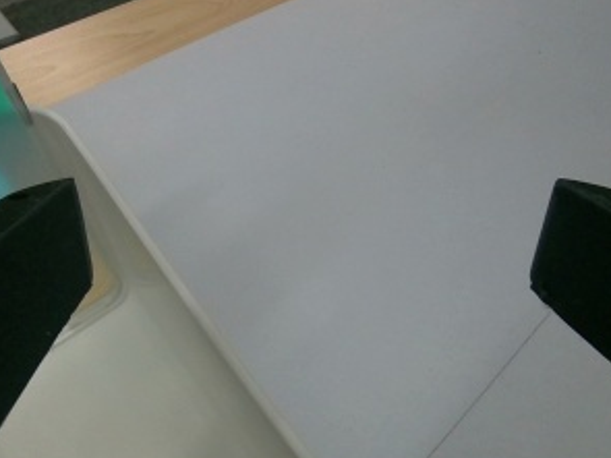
What's the depth of the spot at pixel (x=206, y=249) in this frame? Answer: 9.7 inches
How far away from the viewer does the spot at pixel (x=510, y=133) sit? Answer: 13.0 inches
Let me know whether the spot at pixel (x=284, y=135) is farther from the camera than 20 inches. Answer yes or no. Answer: no
The spot at pixel (x=293, y=160) vs the spot at pixel (x=249, y=262), which is nearer the lens? Answer: the spot at pixel (x=249, y=262)
the spot at pixel (x=448, y=79) or the spot at pixel (x=264, y=243) nearer to camera Answer: the spot at pixel (x=264, y=243)
If I drew a straight line from the spot at pixel (x=510, y=133) to the spot at pixel (x=448, y=79), how long would it be? Answer: 2.5 inches
Q: distance between the spot at pixel (x=206, y=249) and the spot at pixel (x=249, y=262)? Answer: 1.0 inches
